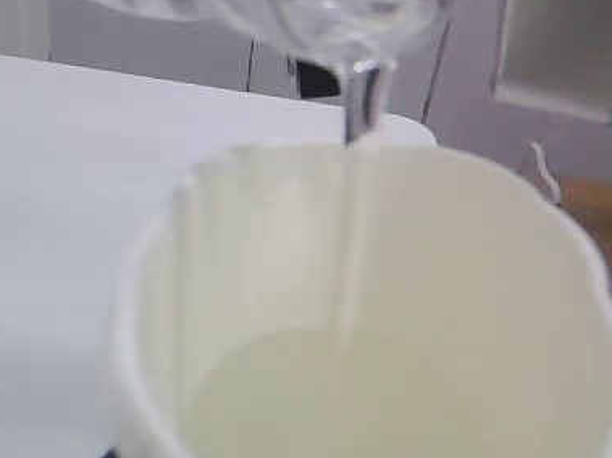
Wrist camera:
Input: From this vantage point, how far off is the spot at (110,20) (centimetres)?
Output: about 160.4 cm
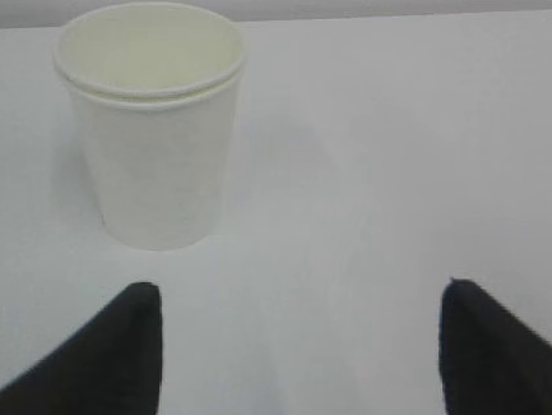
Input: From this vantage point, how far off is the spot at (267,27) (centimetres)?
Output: about 45.3 cm
